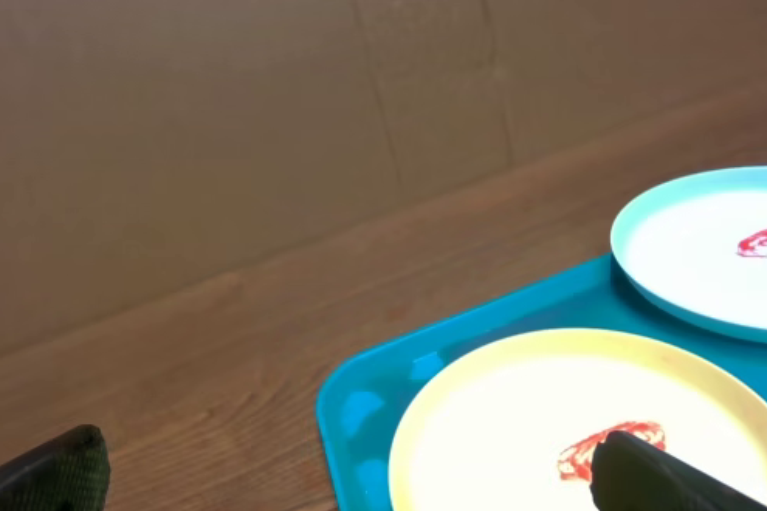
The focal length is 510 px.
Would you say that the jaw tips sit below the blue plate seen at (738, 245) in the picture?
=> Yes.
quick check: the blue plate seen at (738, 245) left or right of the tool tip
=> Right.
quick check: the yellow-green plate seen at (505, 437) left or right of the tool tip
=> Right.
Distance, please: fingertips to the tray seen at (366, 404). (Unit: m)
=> Approximately 0.259 m.
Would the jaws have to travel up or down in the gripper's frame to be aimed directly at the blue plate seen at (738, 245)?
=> Down.
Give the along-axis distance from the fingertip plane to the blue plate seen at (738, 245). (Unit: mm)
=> Approximately 258 mm.
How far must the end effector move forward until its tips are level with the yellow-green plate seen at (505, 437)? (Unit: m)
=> Approximately 0.146 m.
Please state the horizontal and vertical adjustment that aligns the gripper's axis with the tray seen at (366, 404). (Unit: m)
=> Right: 0.009 m, then down: 0.161 m.
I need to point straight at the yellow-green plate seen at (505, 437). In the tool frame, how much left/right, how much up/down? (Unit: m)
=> Right: 0.088 m, then down: 0.137 m.
